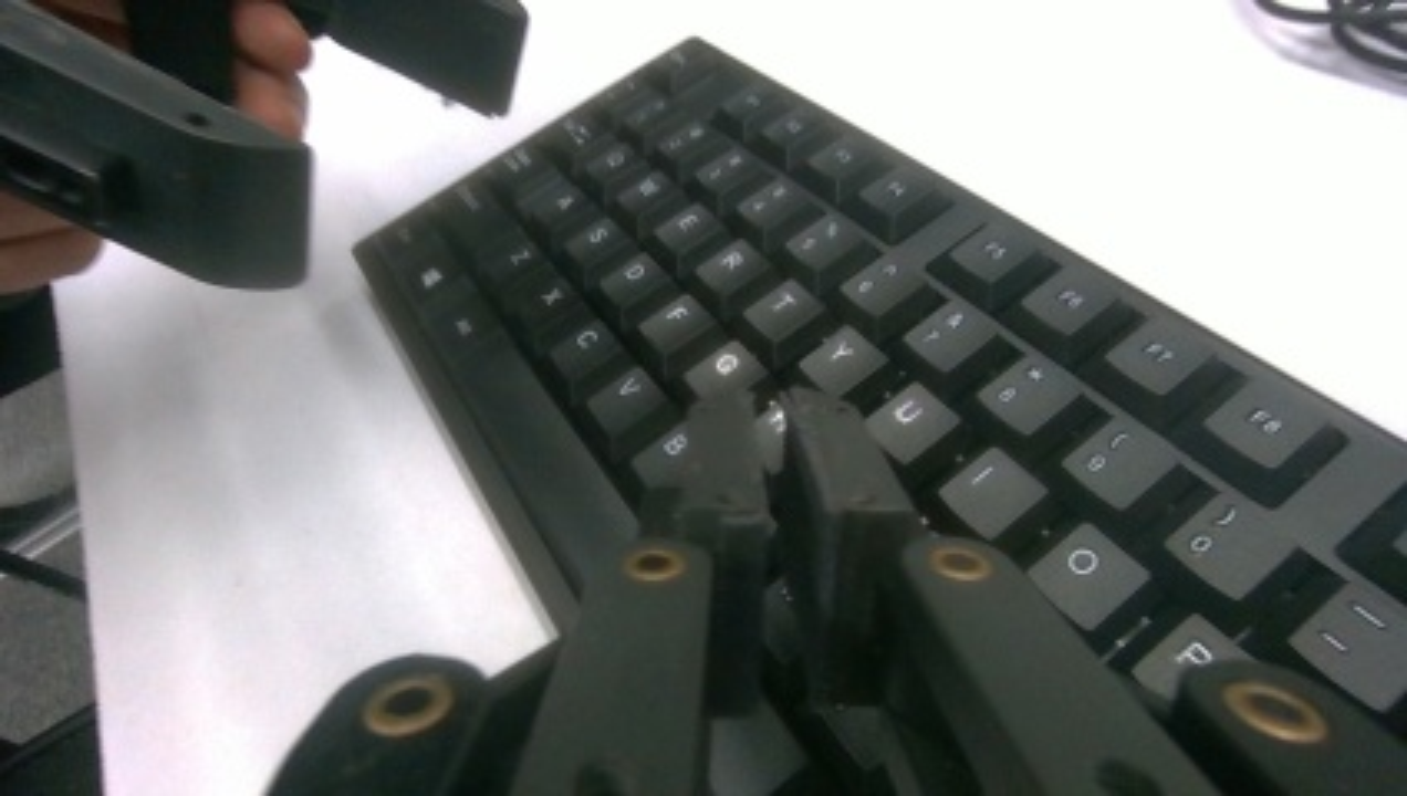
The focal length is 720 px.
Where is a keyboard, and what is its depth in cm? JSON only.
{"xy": [701, 247], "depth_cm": 17.1}
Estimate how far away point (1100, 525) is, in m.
0.117
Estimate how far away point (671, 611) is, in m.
0.061
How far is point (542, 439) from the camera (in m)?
0.151
